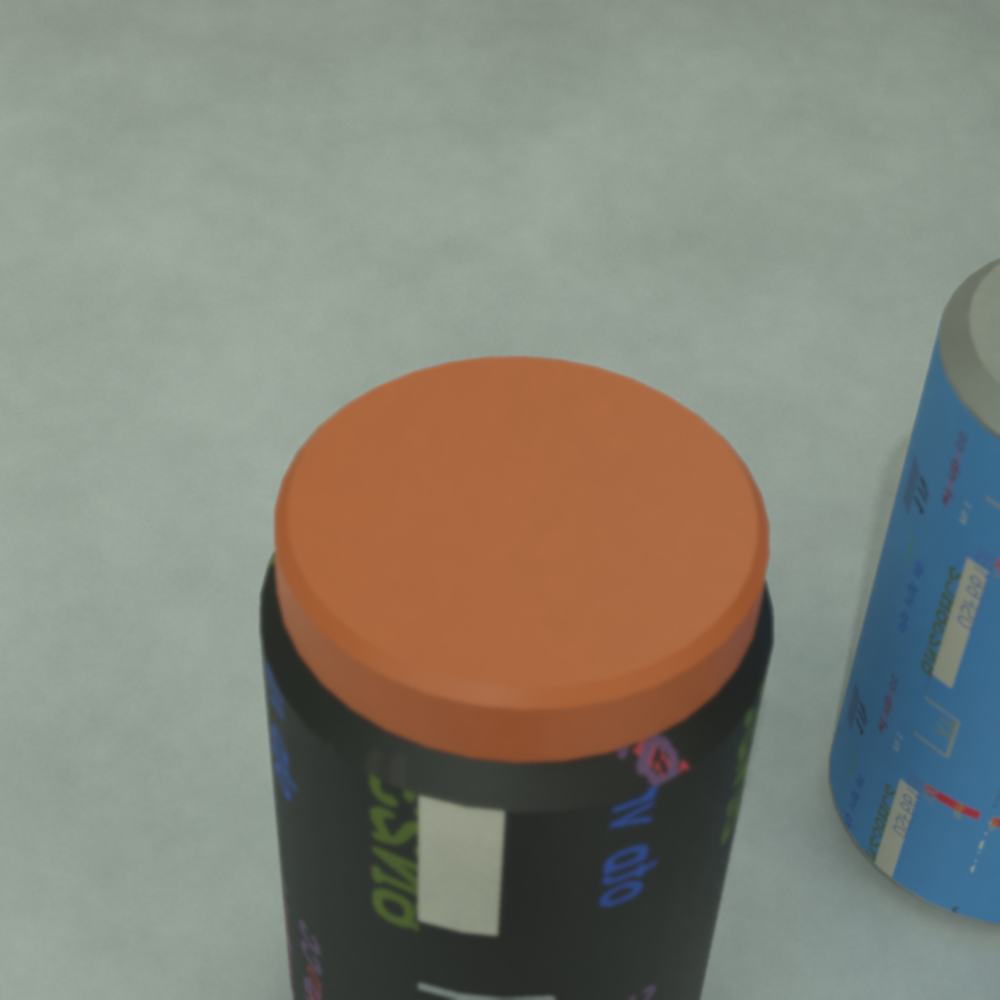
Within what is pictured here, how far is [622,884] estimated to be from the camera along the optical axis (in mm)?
265

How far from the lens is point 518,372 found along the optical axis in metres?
0.281

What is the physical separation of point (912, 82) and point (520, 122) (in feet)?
0.420

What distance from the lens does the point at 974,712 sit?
0.319 meters

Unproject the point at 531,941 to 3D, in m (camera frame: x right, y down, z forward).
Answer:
(0.005, 0.065, 0.269)

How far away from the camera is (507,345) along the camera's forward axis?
0.481 meters

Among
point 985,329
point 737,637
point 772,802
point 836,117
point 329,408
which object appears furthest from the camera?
point 836,117

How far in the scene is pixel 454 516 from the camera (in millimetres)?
258

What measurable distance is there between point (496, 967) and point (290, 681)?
55 mm

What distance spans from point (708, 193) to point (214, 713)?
0.759 ft

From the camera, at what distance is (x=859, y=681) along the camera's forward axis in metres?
0.352

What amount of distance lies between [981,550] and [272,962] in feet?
0.502

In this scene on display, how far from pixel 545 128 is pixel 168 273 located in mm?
129

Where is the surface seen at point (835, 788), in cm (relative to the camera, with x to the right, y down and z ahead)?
(6.8, 5.8, 37.2)

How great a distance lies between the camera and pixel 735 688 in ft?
0.853

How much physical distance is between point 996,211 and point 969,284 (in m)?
0.238

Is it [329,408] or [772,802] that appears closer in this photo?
[772,802]

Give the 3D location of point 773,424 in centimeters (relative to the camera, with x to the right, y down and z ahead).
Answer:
(6.9, -1.9, 46.2)

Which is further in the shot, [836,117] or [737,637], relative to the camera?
[836,117]

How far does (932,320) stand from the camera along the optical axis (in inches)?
19.47

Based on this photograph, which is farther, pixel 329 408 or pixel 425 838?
pixel 329 408

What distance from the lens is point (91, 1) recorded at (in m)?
0.601

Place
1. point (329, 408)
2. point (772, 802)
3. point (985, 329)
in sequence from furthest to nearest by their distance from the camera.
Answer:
point (329, 408) → point (772, 802) → point (985, 329)
